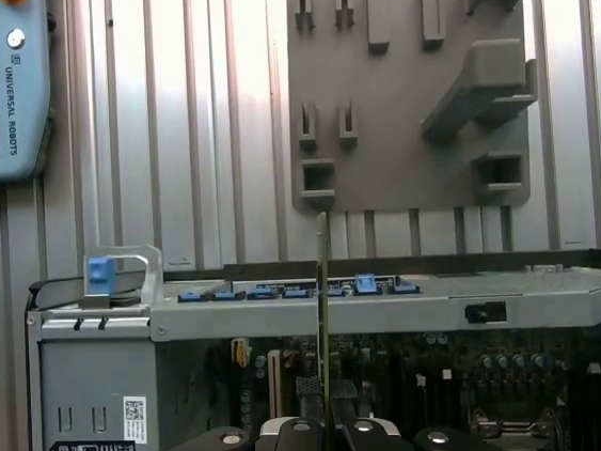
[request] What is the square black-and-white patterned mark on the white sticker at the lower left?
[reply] A QR code
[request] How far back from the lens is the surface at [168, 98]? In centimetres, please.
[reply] about 40.3 cm
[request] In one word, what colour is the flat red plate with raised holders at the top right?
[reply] Grey
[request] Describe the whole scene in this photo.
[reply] An open grey metal computer chassis with blue plastic parts and exposed circuit boards lies on a ribbed metallic surface. Above it in the view is a flat grey fixture with raised holders, and part of a light blue robot component shows at the upper left. The tips of a gripper holding a thin upright piece are visible at the bottom centre.
